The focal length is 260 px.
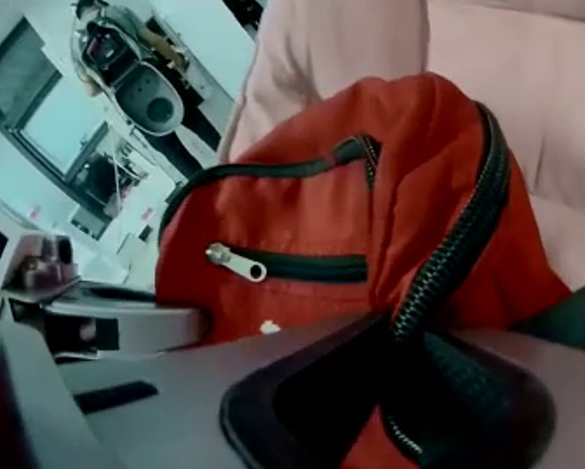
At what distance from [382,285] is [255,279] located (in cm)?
9.6

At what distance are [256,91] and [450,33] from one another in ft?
0.670

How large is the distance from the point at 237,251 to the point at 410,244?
12.3 cm

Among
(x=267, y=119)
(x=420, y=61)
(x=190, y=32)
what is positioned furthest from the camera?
(x=190, y=32)

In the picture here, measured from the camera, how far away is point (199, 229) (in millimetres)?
203

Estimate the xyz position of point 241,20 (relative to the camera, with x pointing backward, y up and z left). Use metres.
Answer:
(-2.157, 1.981, 0.656)

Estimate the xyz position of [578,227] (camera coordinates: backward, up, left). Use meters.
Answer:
(-0.123, -0.006, -0.211)

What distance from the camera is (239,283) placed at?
0.616 ft

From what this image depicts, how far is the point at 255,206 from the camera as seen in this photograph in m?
0.186

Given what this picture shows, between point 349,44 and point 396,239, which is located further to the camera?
point 349,44

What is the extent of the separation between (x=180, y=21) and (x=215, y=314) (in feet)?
8.777

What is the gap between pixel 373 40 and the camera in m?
0.192

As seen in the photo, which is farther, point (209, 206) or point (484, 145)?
point (209, 206)

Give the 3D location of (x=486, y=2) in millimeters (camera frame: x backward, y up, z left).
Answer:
(-113, 176, -132)

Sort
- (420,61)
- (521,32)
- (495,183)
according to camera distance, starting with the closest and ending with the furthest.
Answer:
(495,183) → (521,32) → (420,61)

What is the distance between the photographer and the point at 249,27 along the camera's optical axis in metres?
2.222

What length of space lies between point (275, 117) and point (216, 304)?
0.591 feet

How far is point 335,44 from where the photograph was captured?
0.679 ft

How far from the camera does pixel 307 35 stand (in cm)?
21.3

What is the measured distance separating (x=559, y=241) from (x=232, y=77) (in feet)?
8.758

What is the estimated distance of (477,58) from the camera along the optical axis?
14.3 cm

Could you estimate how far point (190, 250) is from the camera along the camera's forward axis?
20.3 centimetres

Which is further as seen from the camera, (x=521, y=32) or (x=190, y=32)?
(x=190, y=32)
